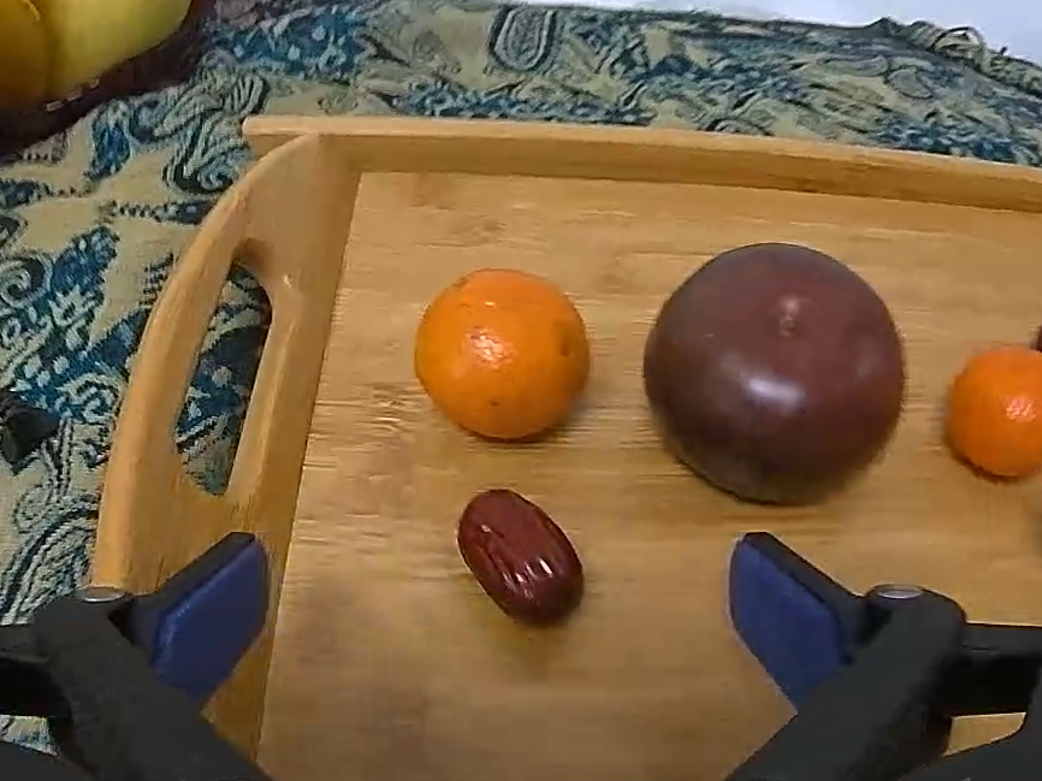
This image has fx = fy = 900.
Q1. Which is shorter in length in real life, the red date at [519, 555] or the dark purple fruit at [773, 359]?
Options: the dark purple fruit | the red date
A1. the red date

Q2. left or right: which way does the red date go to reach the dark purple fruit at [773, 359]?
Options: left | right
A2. right

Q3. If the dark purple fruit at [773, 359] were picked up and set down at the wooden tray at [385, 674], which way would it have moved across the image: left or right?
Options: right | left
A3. left

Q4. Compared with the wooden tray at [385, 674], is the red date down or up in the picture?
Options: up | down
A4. up

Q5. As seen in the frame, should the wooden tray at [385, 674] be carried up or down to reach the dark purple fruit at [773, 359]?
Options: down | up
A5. up

